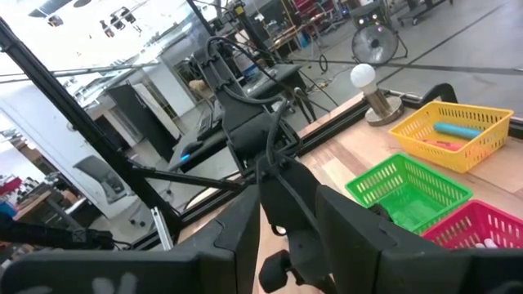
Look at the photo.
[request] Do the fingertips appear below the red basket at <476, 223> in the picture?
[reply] No.
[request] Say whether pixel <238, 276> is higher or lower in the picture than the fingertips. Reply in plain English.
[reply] Pixel <238, 276> is lower in the picture.
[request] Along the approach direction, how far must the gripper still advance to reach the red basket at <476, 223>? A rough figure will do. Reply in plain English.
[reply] Looks like 17 centimeters.
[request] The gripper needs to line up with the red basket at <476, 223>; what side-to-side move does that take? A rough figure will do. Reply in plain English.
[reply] Roughly 25 centimeters right for the red basket at <476, 223>.
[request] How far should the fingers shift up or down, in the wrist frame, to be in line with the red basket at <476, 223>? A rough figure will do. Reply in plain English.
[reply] Just 14 centimeters down.
